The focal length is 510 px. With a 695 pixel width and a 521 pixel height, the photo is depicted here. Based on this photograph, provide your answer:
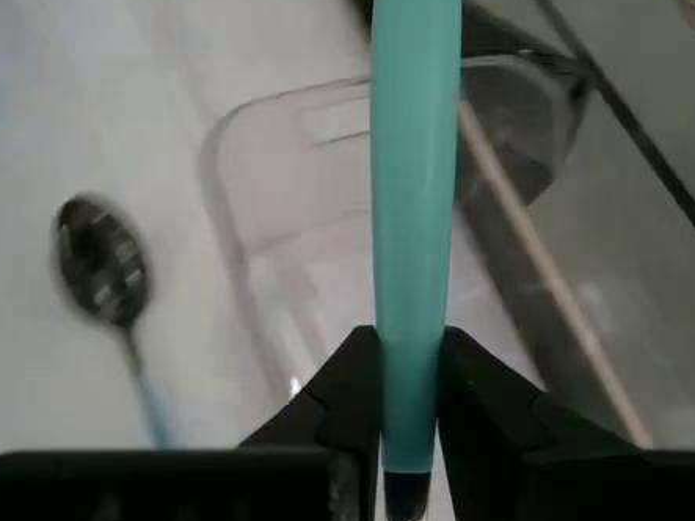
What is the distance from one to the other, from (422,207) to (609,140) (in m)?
1.785

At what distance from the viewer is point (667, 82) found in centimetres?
180.7

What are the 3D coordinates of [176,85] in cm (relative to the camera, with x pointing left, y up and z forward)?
(10.9, 11.2, 32.7)

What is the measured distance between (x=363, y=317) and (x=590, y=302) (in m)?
0.147

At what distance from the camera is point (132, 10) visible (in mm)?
345

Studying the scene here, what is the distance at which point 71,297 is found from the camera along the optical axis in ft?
0.859

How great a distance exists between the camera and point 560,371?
0.292 m

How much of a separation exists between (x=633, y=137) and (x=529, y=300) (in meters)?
1.629

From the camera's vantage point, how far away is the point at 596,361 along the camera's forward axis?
0.952ft

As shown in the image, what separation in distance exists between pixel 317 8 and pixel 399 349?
0.353 metres

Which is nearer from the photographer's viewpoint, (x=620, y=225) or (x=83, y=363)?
(x=83, y=363)

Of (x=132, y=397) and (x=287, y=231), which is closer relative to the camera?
(x=132, y=397)

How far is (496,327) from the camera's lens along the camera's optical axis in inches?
11.81

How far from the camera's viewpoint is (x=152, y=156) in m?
0.304

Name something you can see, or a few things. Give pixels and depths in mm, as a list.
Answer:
- teal-handled spoon (416, 182): 87 mm

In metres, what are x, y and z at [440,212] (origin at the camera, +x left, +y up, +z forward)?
(-0.017, 0.008, 0.090)

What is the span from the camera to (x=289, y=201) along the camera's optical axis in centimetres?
31.0

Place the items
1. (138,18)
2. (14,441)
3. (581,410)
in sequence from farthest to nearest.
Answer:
1. (138,18)
2. (581,410)
3. (14,441)
